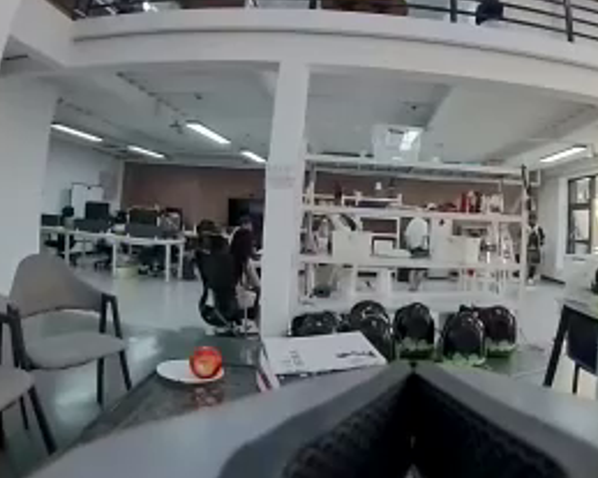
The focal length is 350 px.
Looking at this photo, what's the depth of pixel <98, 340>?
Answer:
1.64 m
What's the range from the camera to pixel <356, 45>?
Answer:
2.63 m
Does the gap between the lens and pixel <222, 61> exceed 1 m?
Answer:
yes
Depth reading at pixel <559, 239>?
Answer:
6.24 m
